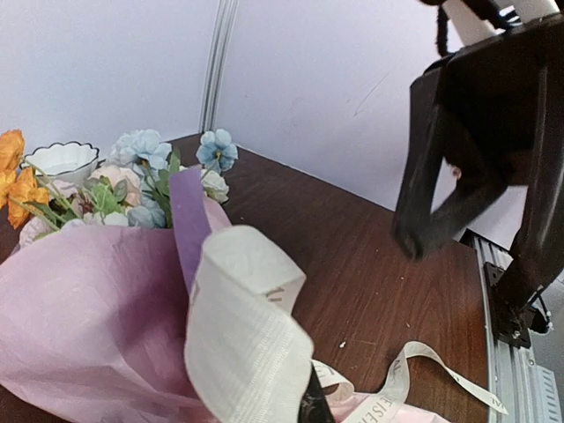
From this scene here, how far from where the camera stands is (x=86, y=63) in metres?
0.394

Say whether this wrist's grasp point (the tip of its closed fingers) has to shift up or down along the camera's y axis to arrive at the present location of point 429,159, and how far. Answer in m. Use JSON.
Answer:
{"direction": "up", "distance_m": 0.074}

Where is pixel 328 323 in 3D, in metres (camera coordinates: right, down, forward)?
(0.041, 0.108, 0.294)

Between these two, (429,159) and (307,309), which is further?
(307,309)

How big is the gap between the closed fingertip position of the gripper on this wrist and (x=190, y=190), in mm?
82

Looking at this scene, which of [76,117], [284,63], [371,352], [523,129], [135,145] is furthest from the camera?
[284,63]

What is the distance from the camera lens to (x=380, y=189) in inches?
25.00

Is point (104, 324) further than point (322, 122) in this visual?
No

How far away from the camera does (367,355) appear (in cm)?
26.8

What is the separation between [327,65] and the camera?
0.583m

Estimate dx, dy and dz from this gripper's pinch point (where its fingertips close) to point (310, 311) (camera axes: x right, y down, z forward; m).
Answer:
(0.022, 0.044, 0.213)

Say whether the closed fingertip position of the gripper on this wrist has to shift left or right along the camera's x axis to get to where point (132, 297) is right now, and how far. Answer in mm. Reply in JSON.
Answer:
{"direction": "left", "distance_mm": 88}

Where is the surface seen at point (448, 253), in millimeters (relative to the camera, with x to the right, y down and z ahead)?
(288, 60, 480)

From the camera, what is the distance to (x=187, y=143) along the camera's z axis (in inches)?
25.38

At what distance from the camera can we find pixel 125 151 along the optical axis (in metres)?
0.310

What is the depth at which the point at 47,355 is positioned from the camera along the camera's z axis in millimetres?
95

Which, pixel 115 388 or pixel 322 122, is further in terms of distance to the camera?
pixel 322 122

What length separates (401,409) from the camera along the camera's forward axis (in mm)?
167

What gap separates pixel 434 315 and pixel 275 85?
1.929ft

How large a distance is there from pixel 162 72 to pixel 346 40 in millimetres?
408

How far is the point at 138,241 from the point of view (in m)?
0.182

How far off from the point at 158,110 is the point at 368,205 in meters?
0.508

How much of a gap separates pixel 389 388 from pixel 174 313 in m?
0.200

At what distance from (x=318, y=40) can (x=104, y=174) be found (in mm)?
523

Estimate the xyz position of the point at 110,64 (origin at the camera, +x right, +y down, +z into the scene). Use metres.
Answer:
(-0.340, -0.296, 0.440)

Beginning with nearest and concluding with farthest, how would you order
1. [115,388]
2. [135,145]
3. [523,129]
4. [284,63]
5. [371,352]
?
[523,129] < [115,388] < [371,352] < [135,145] < [284,63]

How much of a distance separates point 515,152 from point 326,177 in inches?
23.23
